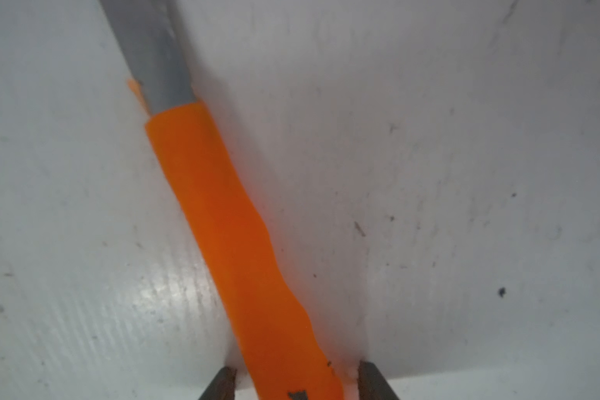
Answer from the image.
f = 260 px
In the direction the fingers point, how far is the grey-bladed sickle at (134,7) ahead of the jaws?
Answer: about 0.007 m
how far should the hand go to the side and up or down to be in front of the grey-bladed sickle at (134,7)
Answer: 0.034 m left, 0.102 m up
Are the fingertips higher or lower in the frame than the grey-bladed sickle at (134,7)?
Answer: lower
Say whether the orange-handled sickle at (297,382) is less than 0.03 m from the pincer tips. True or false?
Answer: true
